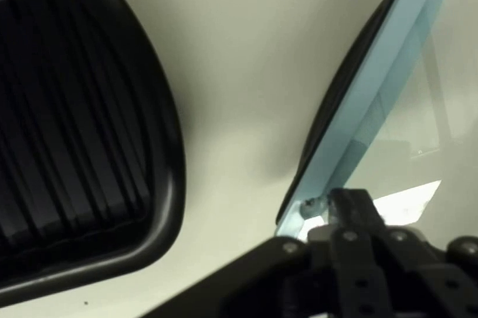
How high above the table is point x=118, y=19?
about 1.0 in
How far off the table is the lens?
about 8.4 in
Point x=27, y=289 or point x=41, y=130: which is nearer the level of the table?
point x=41, y=130
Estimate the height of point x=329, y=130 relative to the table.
about 1.8 in
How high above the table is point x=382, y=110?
about 1.7 in
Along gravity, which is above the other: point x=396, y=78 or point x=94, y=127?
point x=396, y=78
